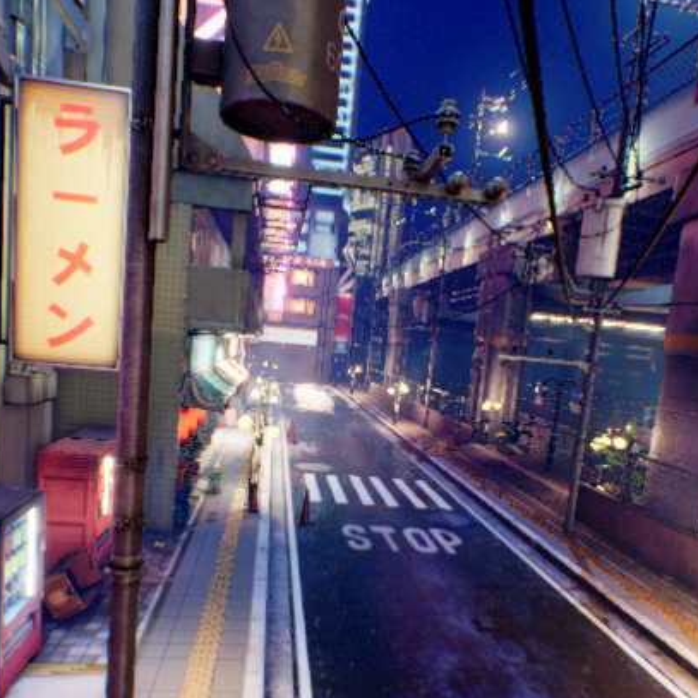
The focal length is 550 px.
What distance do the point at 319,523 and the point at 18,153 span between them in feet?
31.3

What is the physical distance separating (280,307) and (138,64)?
30375 millimetres

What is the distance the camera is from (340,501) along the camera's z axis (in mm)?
14939

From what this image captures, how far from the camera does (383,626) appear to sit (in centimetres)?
822

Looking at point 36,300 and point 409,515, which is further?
point 409,515

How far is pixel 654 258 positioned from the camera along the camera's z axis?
841 inches

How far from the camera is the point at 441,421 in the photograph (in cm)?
2697

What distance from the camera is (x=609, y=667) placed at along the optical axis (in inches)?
302

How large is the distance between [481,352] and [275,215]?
50.6 ft

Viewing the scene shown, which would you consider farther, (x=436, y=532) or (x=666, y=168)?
(x=666, y=168)

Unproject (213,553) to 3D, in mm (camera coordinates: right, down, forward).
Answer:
(-2579, 3894, 9974)

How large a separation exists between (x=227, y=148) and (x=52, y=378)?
5561mm

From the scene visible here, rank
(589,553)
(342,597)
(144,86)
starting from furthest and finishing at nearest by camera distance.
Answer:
(589,553)
(342,597)
(144,86)

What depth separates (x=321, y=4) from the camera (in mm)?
3688

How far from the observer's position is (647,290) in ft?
84.6

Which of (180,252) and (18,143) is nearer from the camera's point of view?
(18,143)

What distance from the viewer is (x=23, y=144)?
22.3ft

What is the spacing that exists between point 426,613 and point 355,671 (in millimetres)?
2224

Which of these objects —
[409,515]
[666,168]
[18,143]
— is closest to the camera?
[18,143]

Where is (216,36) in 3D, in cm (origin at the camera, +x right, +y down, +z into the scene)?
(-701, -1621, 3079)

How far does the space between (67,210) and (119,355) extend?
72.9 inches

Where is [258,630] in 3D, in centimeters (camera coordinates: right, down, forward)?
(-130, 402, 738)

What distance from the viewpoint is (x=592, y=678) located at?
7369mm
